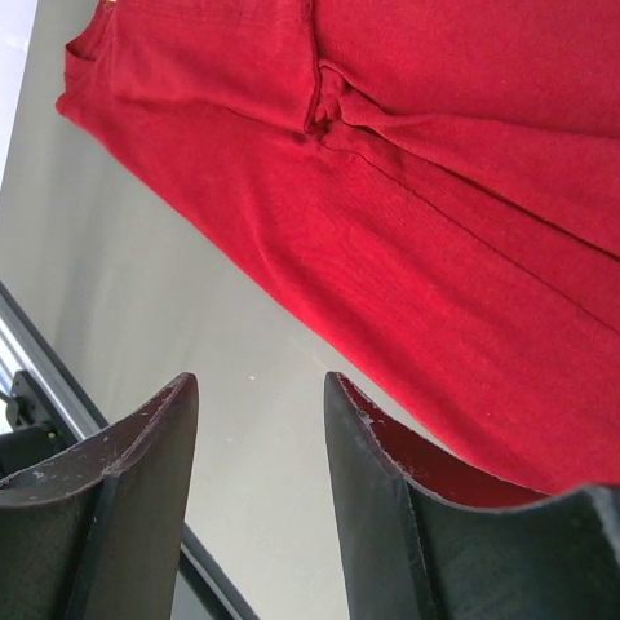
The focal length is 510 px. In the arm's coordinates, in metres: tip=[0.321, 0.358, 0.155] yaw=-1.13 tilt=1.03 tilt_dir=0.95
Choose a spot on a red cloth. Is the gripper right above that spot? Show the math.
Red cloth: pixel (446, 180)
Spot straight below the gripper: (430, 351)
Offset right in the image ~ 0.008 m
Offset up in the image ~ 0.083 m
Image right, in the arm's axes = (cos(yaw), sin(yaw)) = (cos(-1.13), sin(-1.13)) = (0.427, -0.904)
Image up, in the arm's axes = (-sin(yaw), cos(yaw)) = (0.904, 0.427)
Move = offset right * image right + offset up * image up = 0.008 * (0.427, -0.904) + 0.083 * (0.904, 0.427) = (0.078, 0.028) m
New position = tip + move = (0.321, 0.358) + (0.078, 0.028) = (0.399, 0.386) m
Distance to move = sqrt(0.078**2 + 0.028**2) = 0.083 m
Lined up (within 0.02 m)? 0.083 >= 0.02, so no
